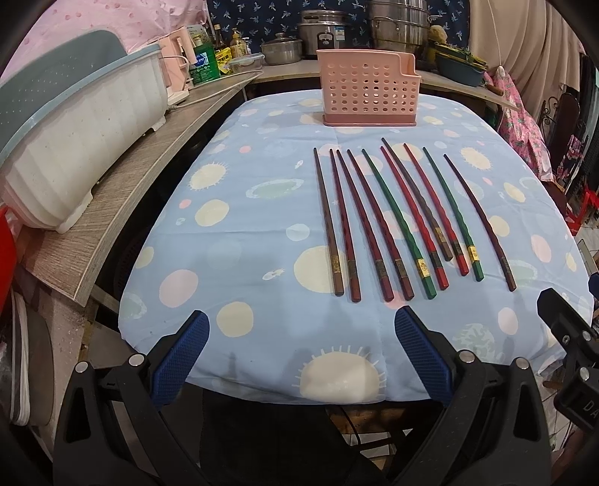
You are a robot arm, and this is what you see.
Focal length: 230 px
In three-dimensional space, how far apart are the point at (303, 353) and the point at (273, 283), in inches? roughly 2.8 in
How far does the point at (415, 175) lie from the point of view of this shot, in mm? 278 mm, roughly.
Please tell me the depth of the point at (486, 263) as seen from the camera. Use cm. 18.6 cm from the camera.
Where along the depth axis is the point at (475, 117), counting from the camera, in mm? It's 418 mm away.
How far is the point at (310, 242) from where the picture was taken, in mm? 233 mm or so.
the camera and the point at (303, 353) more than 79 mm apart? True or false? True
